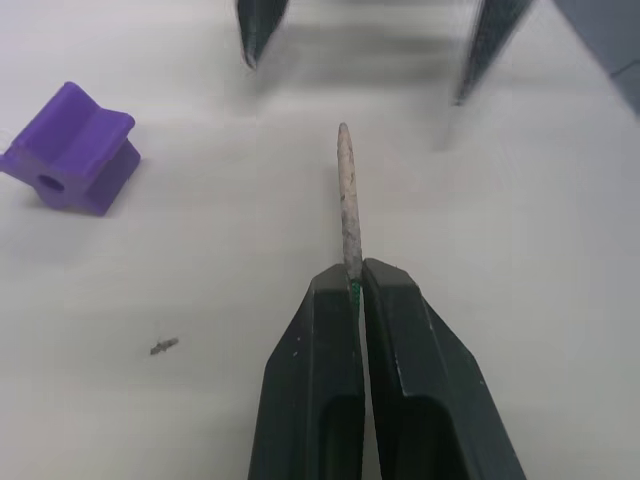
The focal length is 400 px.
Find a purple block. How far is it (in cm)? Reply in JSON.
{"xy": [74, 154], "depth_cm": 11.3}
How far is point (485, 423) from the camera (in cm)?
5.7
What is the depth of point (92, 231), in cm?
12.6
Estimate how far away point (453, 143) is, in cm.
13.1
